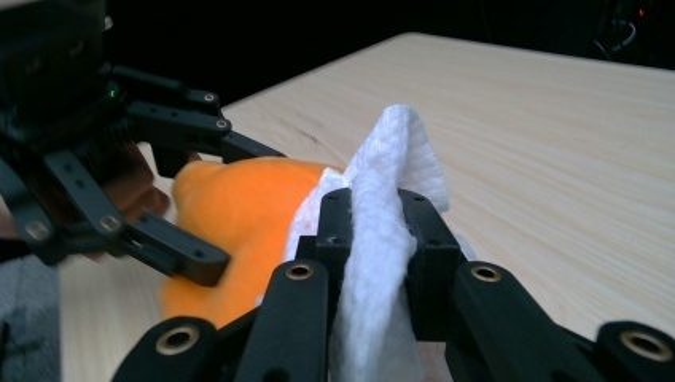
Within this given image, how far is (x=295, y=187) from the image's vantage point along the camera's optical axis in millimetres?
120

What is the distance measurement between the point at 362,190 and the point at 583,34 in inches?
66.39

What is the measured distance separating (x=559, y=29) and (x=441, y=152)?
4.654 ft

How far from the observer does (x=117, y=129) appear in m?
0.170

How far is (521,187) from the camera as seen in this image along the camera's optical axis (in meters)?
0.272

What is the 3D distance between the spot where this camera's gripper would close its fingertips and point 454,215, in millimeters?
168

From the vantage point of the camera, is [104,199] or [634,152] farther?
[634,152]

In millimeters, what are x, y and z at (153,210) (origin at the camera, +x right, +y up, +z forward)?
(-112, -12, 210)

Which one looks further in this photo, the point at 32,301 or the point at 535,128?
the point at 32,301

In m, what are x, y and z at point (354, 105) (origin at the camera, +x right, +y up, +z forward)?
(0.022, 0.108, 0.440)

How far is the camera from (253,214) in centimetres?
11.6

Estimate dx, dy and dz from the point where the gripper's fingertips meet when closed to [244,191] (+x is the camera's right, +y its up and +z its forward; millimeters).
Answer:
(-42, 6, 13)

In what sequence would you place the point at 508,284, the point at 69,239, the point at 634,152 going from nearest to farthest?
1. the point at 508,284
2. the point at 69,239
3. the point at 634,152

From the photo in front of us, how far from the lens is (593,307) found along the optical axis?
0.617ft

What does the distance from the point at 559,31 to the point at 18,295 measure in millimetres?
2261

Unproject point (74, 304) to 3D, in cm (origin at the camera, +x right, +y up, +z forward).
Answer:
(-19.6, -8.5, 25.6)

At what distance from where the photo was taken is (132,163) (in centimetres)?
19.5

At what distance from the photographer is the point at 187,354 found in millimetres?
51

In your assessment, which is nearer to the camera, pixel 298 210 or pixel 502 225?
pixel 298 210

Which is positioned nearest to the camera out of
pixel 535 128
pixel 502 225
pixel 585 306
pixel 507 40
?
pixel 585 306

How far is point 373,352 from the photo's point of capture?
6.5 cm

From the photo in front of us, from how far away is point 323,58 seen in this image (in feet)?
2.610

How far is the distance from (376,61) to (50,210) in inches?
19.64

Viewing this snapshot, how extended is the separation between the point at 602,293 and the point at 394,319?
185mm

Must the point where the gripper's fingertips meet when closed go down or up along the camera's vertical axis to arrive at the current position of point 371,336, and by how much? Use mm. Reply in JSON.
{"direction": "down", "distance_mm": 21}

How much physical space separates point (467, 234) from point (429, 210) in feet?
0.566

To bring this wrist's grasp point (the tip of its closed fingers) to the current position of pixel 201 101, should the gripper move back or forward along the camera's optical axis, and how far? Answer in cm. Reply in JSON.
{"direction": "forward", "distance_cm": 7.3}
